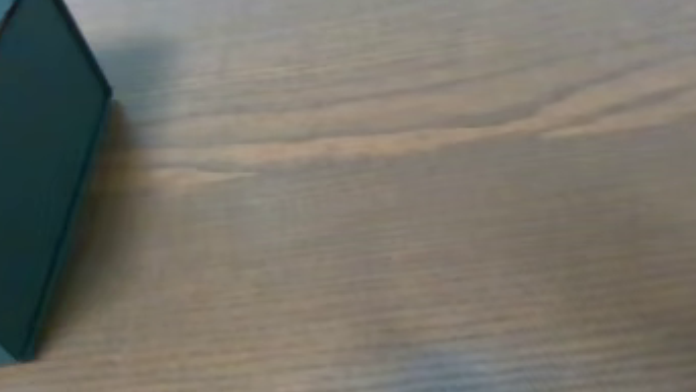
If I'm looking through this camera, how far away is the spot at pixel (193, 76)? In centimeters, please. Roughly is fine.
40

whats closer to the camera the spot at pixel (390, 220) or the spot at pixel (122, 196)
spot at pixel (390, 220)

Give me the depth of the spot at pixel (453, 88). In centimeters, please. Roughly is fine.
35

